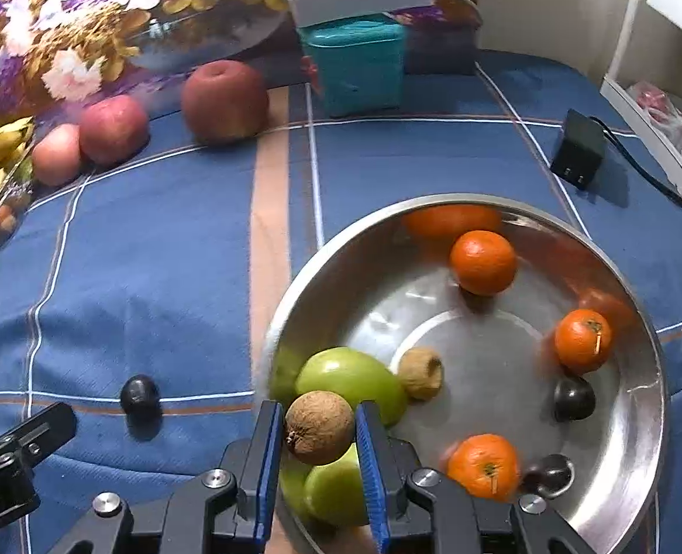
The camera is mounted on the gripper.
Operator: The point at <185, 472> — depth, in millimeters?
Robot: Its depth is about 164 mm.
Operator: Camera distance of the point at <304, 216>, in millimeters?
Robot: About 239 mm from the camera.
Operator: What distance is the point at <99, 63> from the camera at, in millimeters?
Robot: It's 273 mm away.
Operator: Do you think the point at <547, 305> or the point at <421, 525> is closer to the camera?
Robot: The point at <421, 525> is closest.
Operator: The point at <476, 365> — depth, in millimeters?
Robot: I'd estimate 188 mm.
